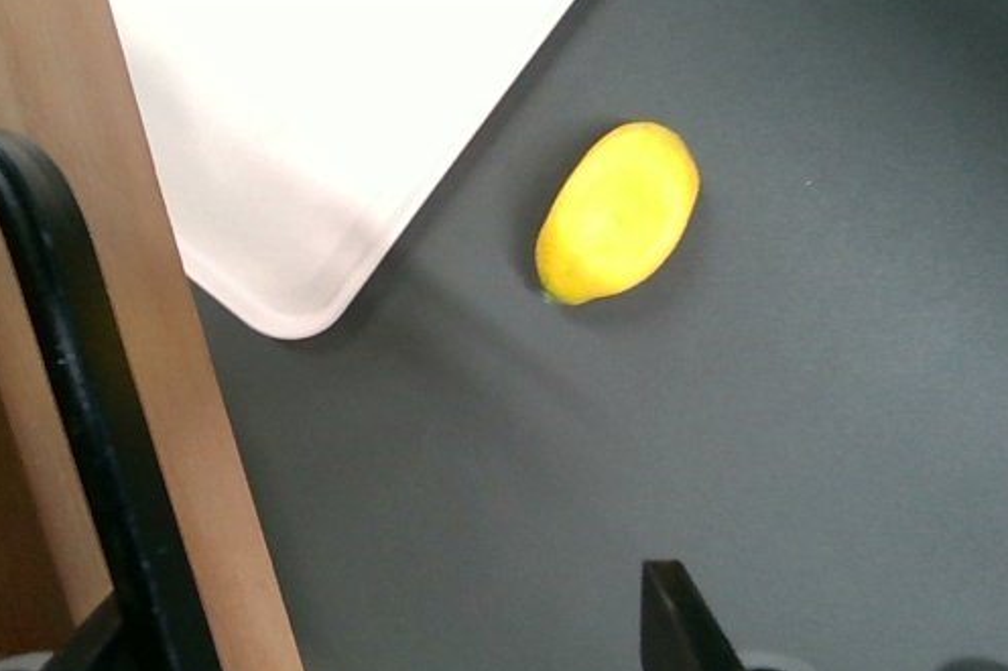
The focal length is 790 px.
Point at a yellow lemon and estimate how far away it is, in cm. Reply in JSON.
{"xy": [618, 210], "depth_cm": 32.8}
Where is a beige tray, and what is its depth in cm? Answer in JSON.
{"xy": [340, 43], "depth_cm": 37.1}
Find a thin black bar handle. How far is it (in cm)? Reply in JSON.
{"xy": [80, 407], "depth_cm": 11.5}
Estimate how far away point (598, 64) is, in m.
0.359
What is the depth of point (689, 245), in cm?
36.5
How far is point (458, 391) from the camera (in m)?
0.391
